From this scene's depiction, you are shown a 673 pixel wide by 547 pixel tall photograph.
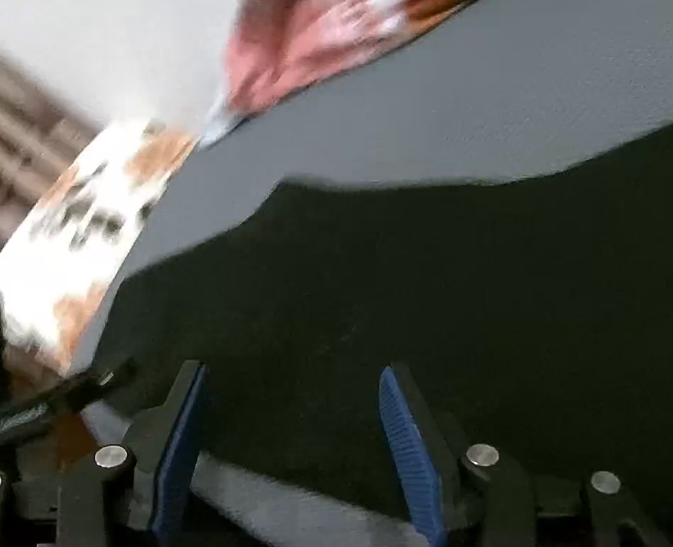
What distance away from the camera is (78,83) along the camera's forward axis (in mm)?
970

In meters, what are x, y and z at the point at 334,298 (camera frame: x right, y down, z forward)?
(-0.002, 0.016, 0.277)

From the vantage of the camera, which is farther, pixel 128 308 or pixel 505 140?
pixel 128 308

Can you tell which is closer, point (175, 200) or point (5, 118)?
point (175, 200)

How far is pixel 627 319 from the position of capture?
0.474 ft

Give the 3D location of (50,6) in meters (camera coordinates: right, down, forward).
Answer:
(-0.667, -0.642, 0.732)

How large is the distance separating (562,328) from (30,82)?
1413mm

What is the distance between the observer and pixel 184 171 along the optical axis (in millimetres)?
815

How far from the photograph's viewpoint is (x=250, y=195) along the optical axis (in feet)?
1.617

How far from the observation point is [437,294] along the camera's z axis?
222 mm

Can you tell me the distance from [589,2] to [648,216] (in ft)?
0.734

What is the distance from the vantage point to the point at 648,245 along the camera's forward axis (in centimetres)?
15.2

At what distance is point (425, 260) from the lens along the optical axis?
24.2cm

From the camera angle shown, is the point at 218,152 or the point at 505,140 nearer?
the point at 505,140

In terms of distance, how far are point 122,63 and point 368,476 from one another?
3.440ft

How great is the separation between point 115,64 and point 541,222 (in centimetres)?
104.7

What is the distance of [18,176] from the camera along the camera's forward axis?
967 millimetres
